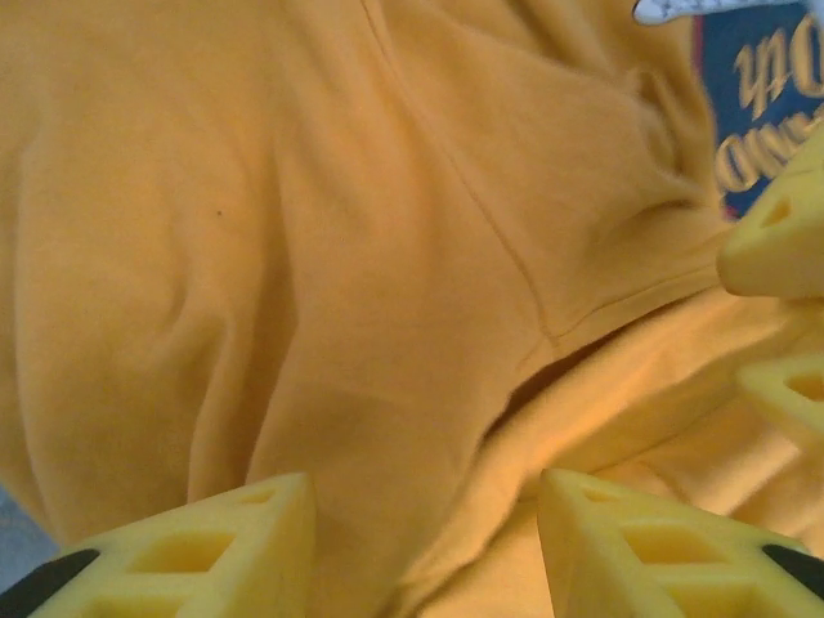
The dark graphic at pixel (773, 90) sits 226 millimeters from the gripper's fingertips.
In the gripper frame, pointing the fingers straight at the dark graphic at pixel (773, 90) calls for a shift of 145 millimeters to the right and 64 millimeters up.
